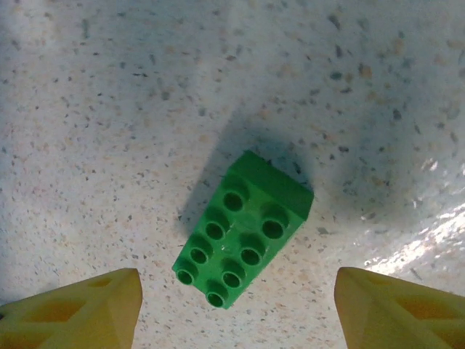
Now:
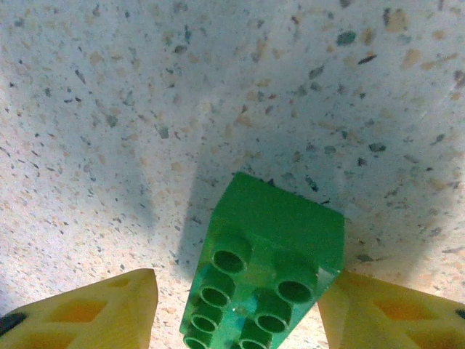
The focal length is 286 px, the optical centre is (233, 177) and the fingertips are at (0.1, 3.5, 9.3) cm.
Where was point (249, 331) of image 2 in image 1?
[230, 267]
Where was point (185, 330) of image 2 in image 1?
[177, 267]
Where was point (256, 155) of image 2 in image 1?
[264, 140]
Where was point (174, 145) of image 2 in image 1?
[206, 122]
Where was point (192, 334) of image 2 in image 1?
[184, 267]
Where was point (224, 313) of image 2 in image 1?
[216, 248]
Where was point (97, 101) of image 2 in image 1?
[159, 79]
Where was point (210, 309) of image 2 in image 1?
[207, 243]
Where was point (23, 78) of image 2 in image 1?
[107, 51]
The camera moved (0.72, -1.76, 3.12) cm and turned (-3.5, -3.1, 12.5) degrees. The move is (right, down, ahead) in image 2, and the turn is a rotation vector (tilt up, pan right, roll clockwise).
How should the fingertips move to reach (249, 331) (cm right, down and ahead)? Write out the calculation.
Same point in image 1: (230, 267)
Lens distortion: small
With the camera's turn undone = (230, 267) rotated by (3.5, 3.1, -12.5) degrees = (263, 245)
Disparity in y = 245 - 331 = -86 px
Pixels from centre = 245 - 177 = 68 px
Depth = (focal length * move down - pixels from centre * move ahead) / disparity = (286 * (-1.76) - 68 * 3.12) / (-86) = (-503.36 - 212.16) / (-86) = -715.52 / (-86) = 8.3 cm
Right of the camera = (x - centre x) * depth / focal length = (249 - 233) * 8.3 / 286 = 0.5 cm
Down from the camera = (y - centre y) * depth / focal length = (331 - 177) * 8.3 / 286 = 4.5 cm
Offset = (right, down, depth) - fingertips = (0.5, 4.5, 8.3) - (0.1, 3.5, 9.3) = (0.4, 1.0, -1.0) cm
If I closed now, would that point be between the fingertips? yes
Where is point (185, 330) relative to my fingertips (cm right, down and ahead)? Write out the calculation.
Same point in image 1: (177, 267)
Lens distortion: small
With the camera's turn undone = (177, 267) rotated by (3.5, 3.1, -12.5) degrees = (212, 256)
Disparity in y = 256 - 330 = -74 px
Pixels from centre = 256 - 177 = 79 px
Depth = (focal length * move down - pixels from centre * move ahead) / disparity = (286 * (-1.76) - 79 * 3.12) / (-74) = (-503.36 - 246.48) / (-74) = -749.84 / (-74) = 10.1 cm
Right of the camera = (x - centre x) * depth / focal length = (185 - 233) * 10.1 / 286 = -1.7 cm
Down from the camera = (y - centre y) * depth / focal length = (330 - 177) * 10.1 / 286 = 5.4 cm
Offset = (right, down, depth) - fingertips = (-1.7, 5.4, 10.1) - (0.1, 3.5, 9.3) = (-1.8, 1.9, 0.8) cm
If I closed now, would that point be between the fingertips? no
